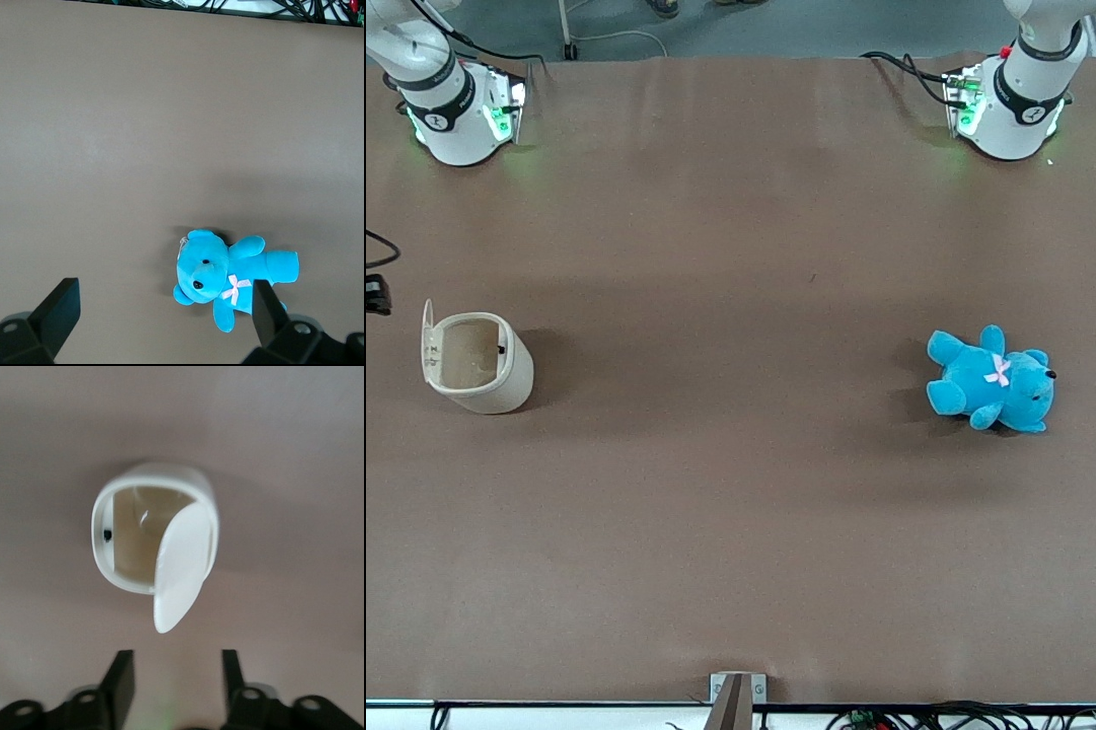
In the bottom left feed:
### Distance between end-effector fingertips and the lid at pixel (183, 562)?
A: 72 mm
B: 33 mm
C: 15 mm
D: 157 mm
D

### Sideways, where's the can at pixel (152, 529) compared to the fingertips?
A: 59 mm left
B: 59 mm right
A

### Quick one: depth of the can at pixel (152, 529)?
A: 875 mm
B: 246 mm
C: 464 mm
C

